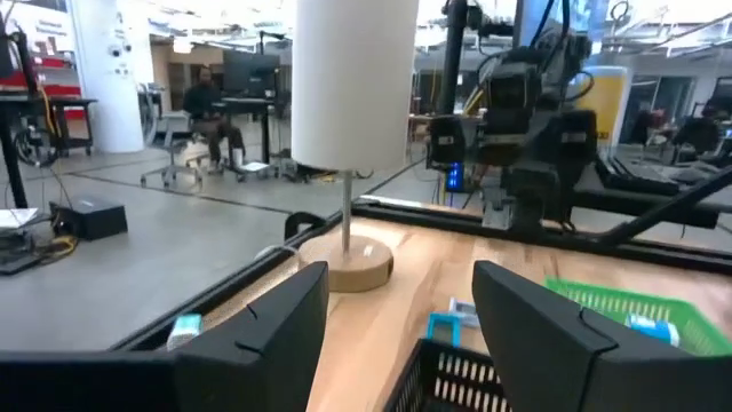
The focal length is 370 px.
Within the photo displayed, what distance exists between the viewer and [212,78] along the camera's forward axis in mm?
3818

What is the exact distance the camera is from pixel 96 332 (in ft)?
5.507

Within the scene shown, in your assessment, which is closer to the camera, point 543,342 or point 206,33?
point 543,342

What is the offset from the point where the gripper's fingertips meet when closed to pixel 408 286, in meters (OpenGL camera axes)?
(0.046, -0.090, -0.415)

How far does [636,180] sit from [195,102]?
12.857 ft

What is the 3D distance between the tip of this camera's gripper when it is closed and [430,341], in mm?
228

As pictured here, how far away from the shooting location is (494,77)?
1.459 ft

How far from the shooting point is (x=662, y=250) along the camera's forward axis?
2.125ft

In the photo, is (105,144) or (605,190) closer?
(605,190)

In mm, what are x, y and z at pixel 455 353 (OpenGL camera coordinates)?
(72, -119, -308)

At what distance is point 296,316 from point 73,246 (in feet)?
10.404

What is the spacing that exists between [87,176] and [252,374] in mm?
5110

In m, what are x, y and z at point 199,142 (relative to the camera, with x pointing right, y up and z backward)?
(-1.901, 0.753, -4.131)

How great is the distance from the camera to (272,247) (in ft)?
1.902

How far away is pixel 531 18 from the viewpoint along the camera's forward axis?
34.75 inches

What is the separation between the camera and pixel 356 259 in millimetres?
524

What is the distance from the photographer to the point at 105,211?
2.666m

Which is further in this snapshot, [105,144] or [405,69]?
[105,144]

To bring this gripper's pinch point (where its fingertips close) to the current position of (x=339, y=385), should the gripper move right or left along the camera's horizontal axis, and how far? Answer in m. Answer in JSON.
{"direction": "left", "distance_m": 0.038}

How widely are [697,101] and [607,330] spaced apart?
517.8 cm

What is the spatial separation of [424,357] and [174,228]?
9.844 ft

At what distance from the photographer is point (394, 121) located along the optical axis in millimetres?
455

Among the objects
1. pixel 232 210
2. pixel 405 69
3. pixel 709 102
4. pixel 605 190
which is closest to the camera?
pixel 405 69

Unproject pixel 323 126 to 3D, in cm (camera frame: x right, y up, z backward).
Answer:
(-5.5, 9.9, -44.1)

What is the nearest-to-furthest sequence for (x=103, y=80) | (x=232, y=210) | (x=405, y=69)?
1. (x=405, y=69)
2. (x=232, y=210)
3. (x=103, y=80)

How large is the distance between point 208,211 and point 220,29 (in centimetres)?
295.4

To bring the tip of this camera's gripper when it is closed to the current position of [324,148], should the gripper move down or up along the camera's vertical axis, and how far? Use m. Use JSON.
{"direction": "up", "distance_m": 0.093}
